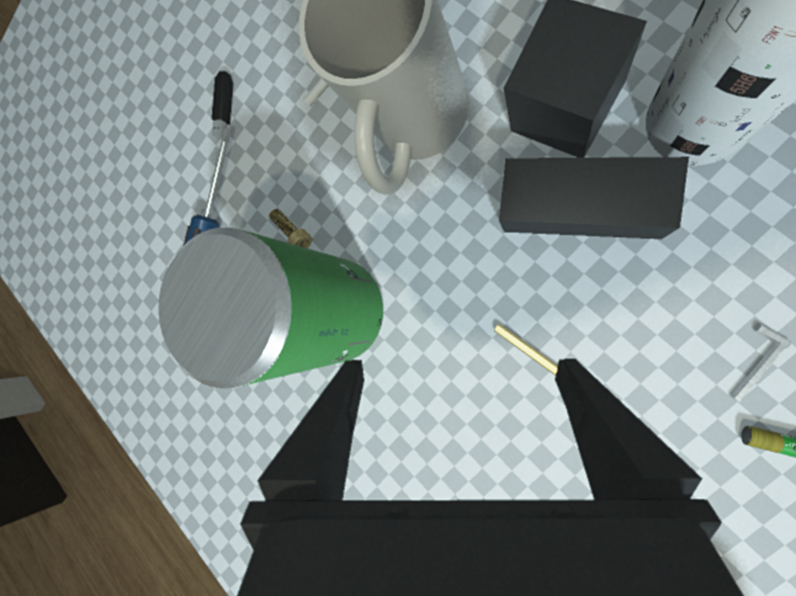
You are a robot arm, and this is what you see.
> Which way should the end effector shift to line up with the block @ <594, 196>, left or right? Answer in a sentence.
With the gripper as reference, the block @ <594, 196> sits to the right.
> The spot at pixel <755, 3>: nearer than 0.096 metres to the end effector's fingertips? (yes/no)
No
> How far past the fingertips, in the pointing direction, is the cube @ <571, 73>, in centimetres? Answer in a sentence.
Moving straight along its axis, the tool tip reaches the level of the cube @ <571, 73> after 11.9 centimetres.
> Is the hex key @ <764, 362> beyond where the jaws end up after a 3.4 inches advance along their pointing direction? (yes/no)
No
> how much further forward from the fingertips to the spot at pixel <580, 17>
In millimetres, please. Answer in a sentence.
Only counting the approach direction, the spot at pixel <580, 17> is forward of the fingertip plane by 132 millimetres.
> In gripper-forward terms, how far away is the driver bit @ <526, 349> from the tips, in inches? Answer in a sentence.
Projected onto the approach axis, the distance from the fingertips to the driver bit @ <526, 349> comes to 3.4 inches.
